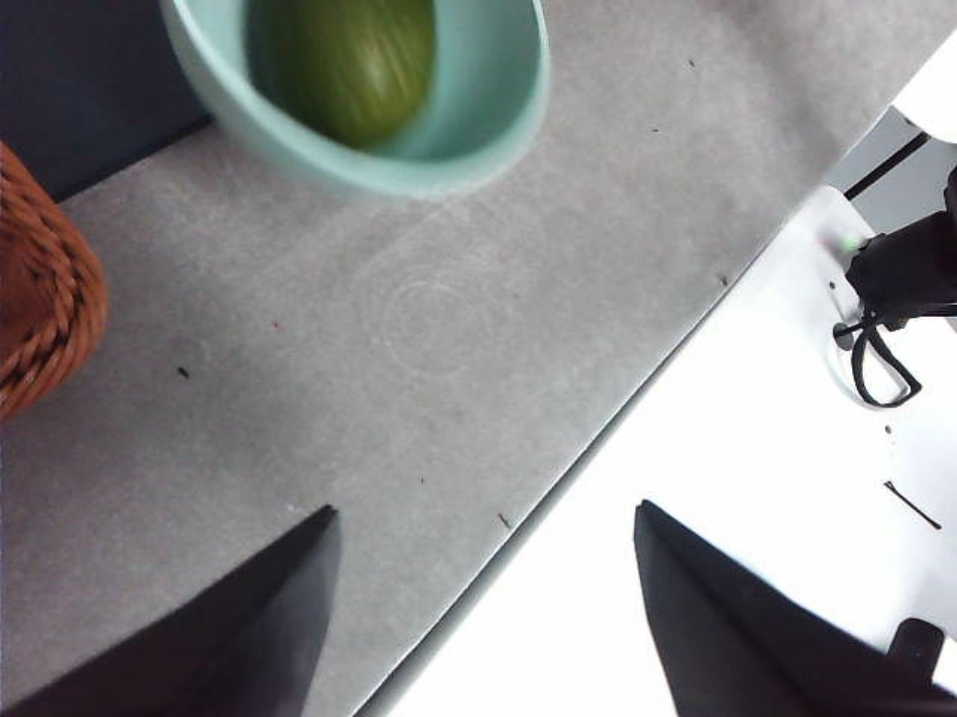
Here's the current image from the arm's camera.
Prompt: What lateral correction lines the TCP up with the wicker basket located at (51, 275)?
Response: 14.2 cm to the left

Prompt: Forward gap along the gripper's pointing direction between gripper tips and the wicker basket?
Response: around 11.0 cm

